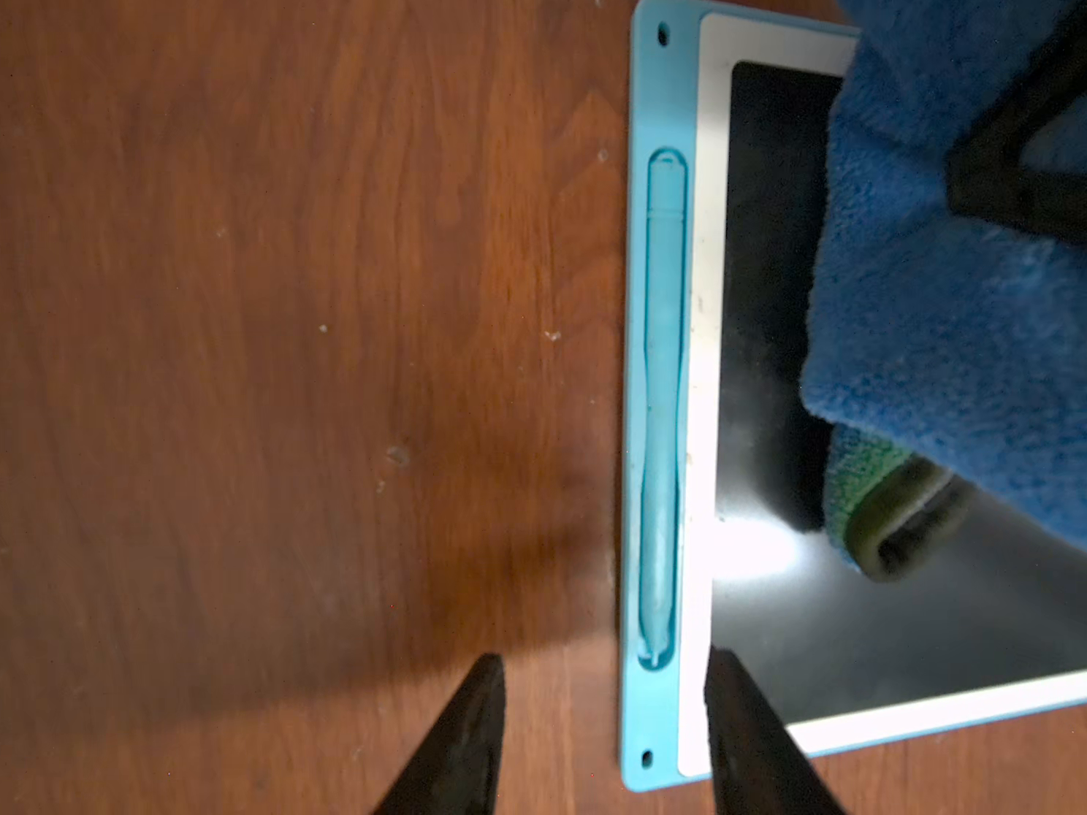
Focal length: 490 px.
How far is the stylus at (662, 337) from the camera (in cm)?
11.8
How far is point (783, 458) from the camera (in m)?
0.135
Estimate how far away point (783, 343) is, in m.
0.131
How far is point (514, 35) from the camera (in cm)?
11.2
